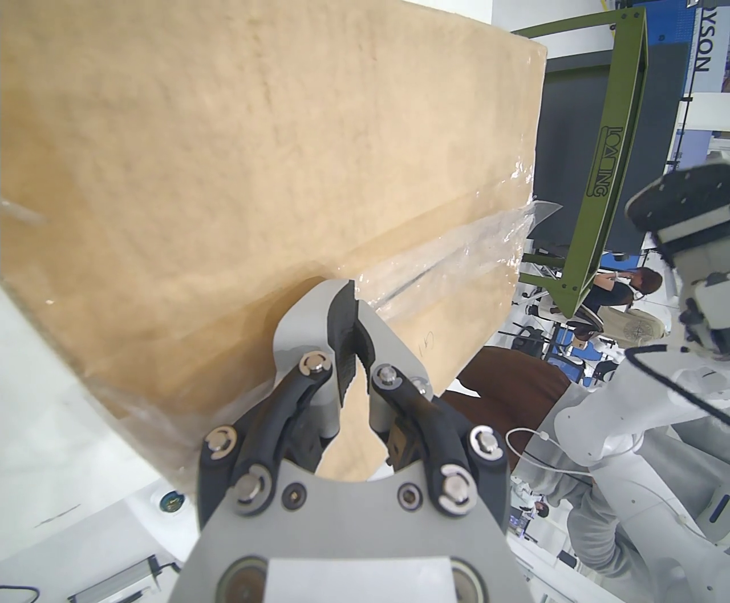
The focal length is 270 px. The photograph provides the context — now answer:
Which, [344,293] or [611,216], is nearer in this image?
[344,293]

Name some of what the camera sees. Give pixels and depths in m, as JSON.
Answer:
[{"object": "box", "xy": [228, 143], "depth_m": 0.068}]

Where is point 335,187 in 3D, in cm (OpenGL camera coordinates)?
(-0.7, 4.3, -10.0)

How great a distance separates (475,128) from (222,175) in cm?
15.1

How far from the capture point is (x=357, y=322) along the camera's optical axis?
111mm

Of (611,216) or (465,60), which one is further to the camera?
(611,216)

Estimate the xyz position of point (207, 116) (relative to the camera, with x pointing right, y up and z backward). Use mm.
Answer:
(-35, 45, -63)

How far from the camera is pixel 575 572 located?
3.660 meters

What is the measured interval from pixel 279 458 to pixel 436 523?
0.121ft

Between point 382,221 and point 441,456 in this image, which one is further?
point 382,221

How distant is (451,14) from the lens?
0.109 m

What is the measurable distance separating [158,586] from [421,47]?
59.00 inches

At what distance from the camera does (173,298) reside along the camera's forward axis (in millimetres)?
72

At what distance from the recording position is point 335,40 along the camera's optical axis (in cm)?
8.0

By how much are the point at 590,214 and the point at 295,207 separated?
82.8 cm

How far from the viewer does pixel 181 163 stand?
0.062 meters

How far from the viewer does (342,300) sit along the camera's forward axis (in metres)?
0.107

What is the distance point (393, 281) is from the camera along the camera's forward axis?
153mm
